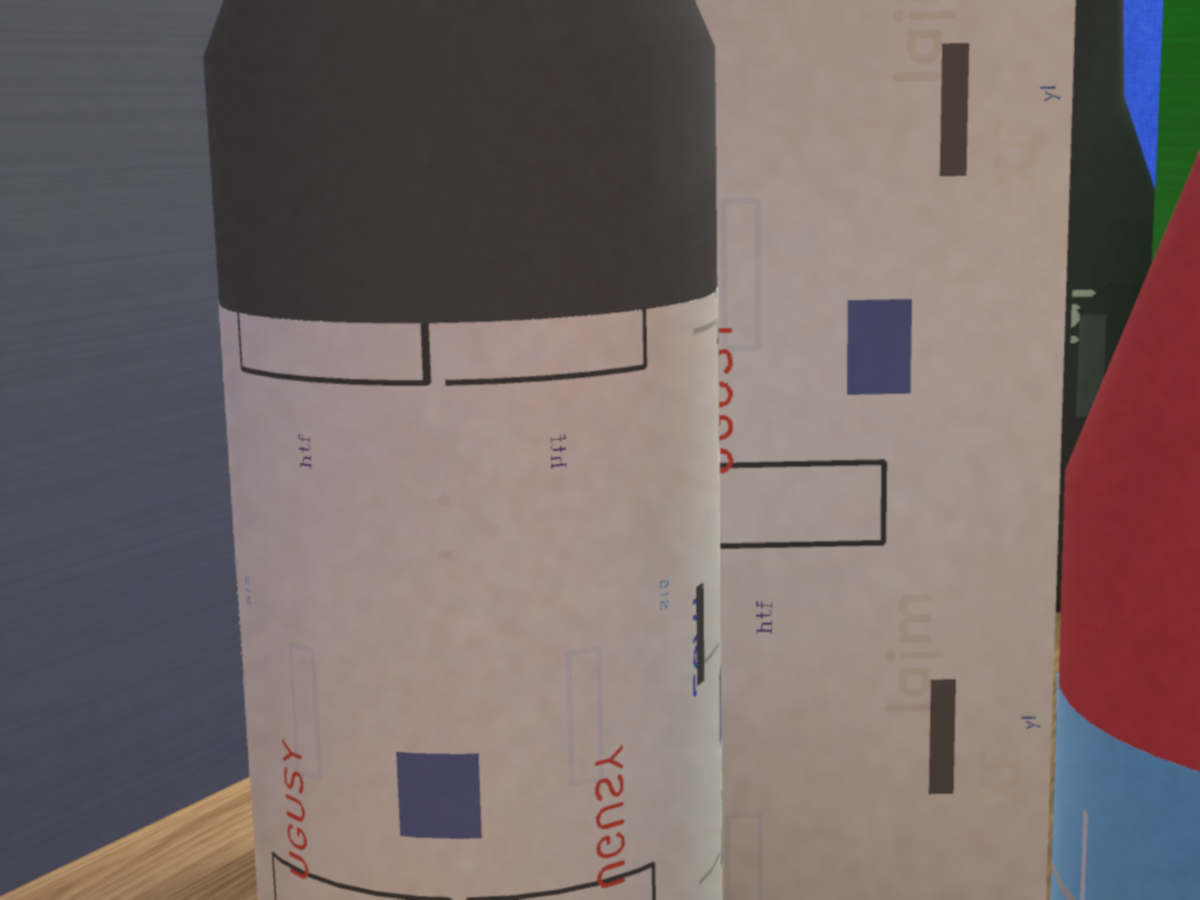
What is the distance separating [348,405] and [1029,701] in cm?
19.2

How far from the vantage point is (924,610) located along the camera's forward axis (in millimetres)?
359

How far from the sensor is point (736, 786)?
36.6 centimetres

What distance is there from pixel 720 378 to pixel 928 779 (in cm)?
9.9

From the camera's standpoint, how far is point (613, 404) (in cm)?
23.4

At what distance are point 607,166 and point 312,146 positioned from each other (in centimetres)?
3.9

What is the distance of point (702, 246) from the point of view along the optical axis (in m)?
0.246

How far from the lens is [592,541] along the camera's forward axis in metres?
0.236

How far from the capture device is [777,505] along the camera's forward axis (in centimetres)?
35.4

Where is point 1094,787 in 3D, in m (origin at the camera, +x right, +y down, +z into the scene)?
(0.050, 0.034, 0.174)

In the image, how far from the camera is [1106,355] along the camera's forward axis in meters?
0.578

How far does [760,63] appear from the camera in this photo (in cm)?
33.6

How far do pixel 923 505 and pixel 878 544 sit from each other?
1.2 cm

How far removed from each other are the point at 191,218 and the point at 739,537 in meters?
0.436

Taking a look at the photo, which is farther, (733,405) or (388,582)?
(733,405)

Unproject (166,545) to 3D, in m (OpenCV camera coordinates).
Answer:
(-0.185, 0.041, 0.728)

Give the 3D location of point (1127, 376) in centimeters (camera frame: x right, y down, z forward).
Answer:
(5.3, -0.7, 17.1)

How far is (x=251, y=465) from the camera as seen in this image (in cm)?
24.5

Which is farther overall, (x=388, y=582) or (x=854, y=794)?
(x=854, y=794)

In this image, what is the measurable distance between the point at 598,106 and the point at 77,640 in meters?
0.526

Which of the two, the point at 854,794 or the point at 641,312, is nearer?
the point at 641,312
